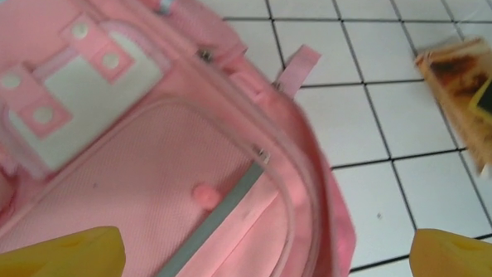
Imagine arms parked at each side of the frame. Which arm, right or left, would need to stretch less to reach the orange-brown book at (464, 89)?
right
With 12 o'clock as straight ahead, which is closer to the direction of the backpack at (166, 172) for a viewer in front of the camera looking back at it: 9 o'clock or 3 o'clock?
3 o'clock
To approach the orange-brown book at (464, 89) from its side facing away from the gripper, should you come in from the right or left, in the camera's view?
right
